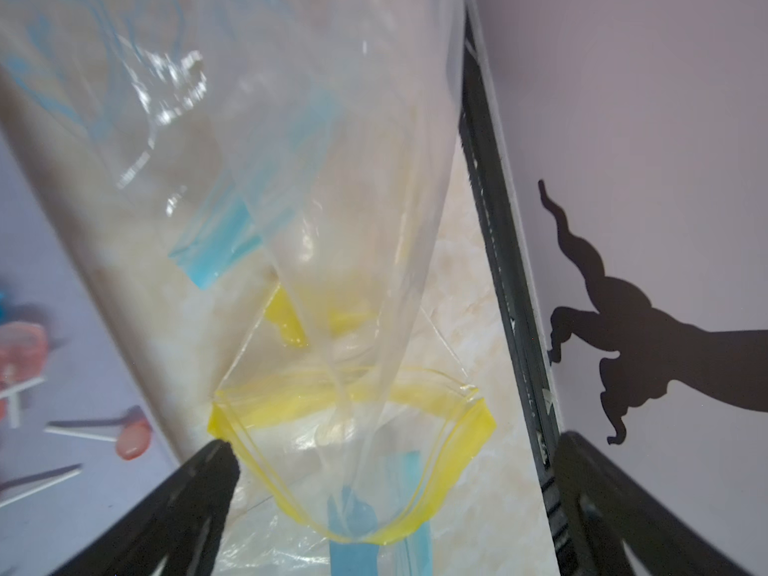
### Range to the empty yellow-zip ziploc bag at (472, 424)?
Around 27.2 centimetres.

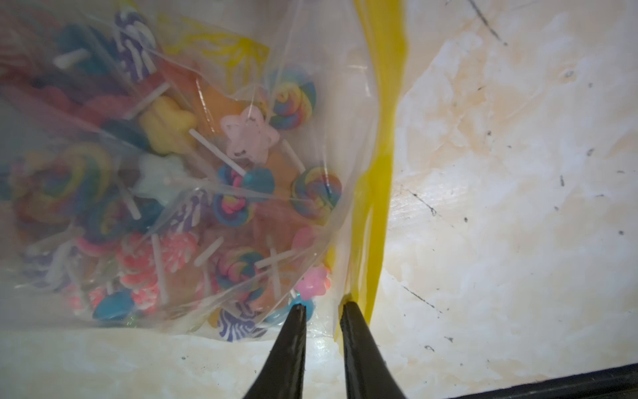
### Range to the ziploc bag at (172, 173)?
Around 10.1 centimetres.

